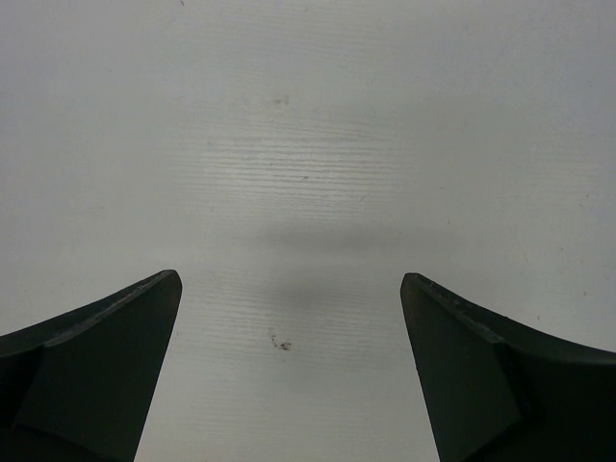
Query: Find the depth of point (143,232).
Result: 286 mm.
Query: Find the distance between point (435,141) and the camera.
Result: 277 mm.
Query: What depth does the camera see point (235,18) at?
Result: 274 mm.
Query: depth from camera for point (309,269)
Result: 285 mm.
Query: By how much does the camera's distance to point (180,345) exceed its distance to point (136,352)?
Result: 180 mm.
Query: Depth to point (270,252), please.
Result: 285 mm.
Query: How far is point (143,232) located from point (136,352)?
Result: 193 mm.
